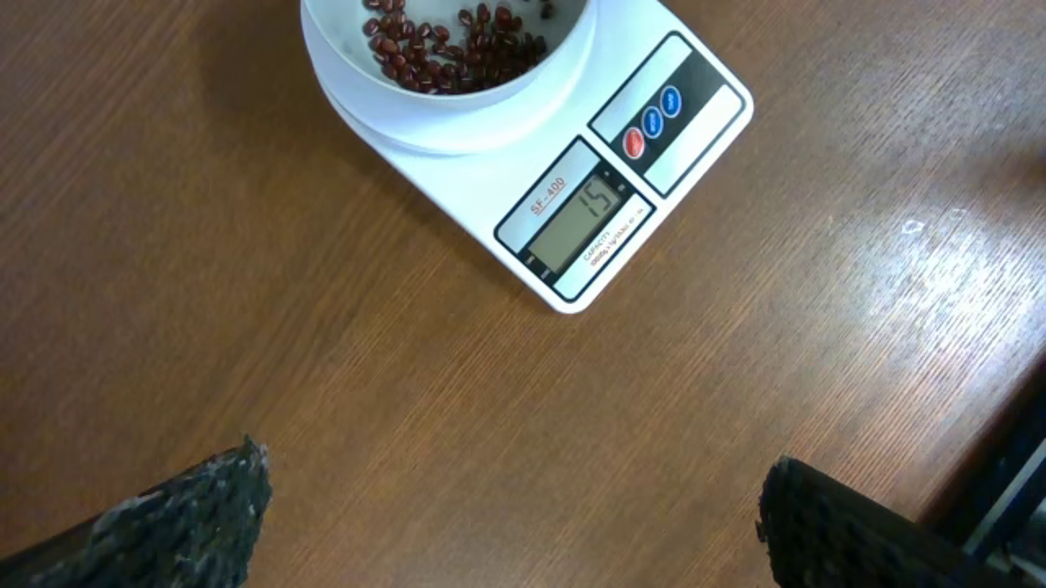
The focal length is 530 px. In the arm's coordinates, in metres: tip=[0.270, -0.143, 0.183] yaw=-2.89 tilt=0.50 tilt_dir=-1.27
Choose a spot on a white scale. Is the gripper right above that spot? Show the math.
White scale: at (582, 157)
Going straight down, the gripper lands at: (530, 372)
Offset right in the picture ~ 0.025 m
Offset up in the picture ~ 0.111 m
Picture right, in the arm's axes = (cos(yaw), sin(yaw)) = (cos(-2.89), sin(-2.89)) = (-0.969, -0.249)
Picture up, in the arm's axes = (-sin(yaw), cos(yaw)) = (0.249, -0.969)
Move = offset right * picture right + offset up * picture up = 0.025 * (-0.969, -0.249) + 0.111 * (0.249, -0.969) = (0.003, -0.114) m
New position = tip + move = (0.270, -0.143) + (0.003, -0.114) = (0.273, -0.257) m
Distance to move = sqrt(0.003**2 + (-0.114)**2) = 0.114 m
Lined up (within 0.02 m)? 0.114 >= 0.02, so no
